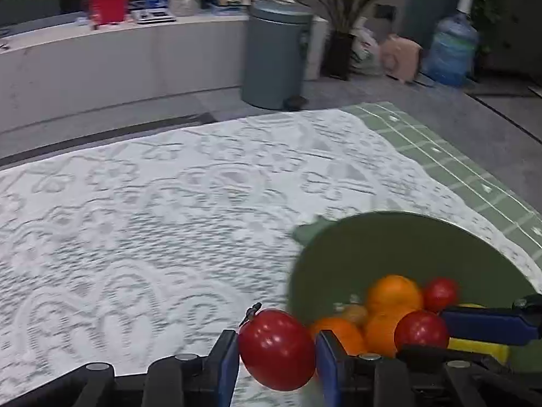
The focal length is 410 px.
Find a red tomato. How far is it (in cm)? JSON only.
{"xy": [278, 353], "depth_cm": 14.5}
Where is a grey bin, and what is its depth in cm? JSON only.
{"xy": [278, 29], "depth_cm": 129.8}
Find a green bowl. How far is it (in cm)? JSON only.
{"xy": [348, 254], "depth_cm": 30.2}
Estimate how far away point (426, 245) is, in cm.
31.3
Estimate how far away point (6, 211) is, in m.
0.36
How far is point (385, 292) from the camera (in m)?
0.30
